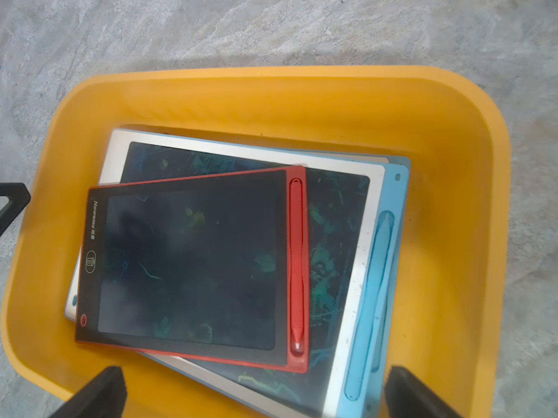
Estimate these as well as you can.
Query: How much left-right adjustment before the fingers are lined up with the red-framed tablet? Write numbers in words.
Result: Two inches left
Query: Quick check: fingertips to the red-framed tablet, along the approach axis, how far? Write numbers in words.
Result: Five inches
